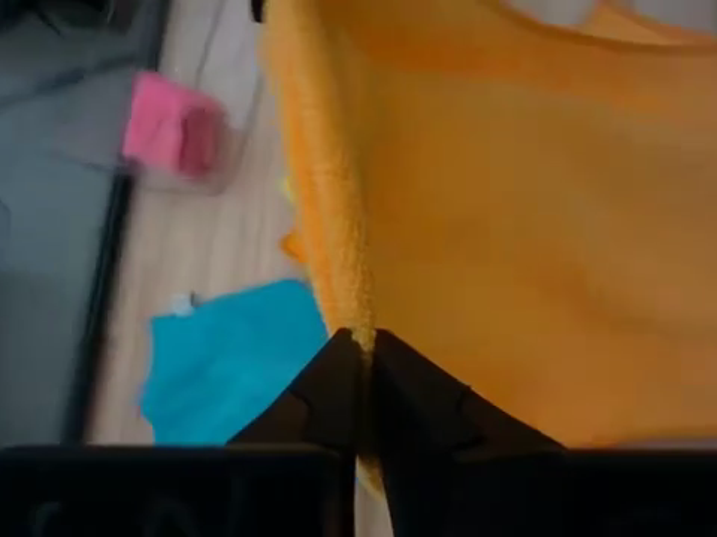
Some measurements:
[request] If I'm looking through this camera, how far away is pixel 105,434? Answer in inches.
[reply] about 17.9 inches
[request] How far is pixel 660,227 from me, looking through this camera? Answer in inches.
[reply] about 10.9 inches
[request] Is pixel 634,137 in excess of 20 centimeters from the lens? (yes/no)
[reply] yes
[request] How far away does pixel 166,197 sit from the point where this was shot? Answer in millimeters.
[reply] about 500 millimeters
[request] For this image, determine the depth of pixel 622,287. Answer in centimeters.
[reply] about 27.3 centimeters
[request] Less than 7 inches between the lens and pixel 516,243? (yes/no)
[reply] no
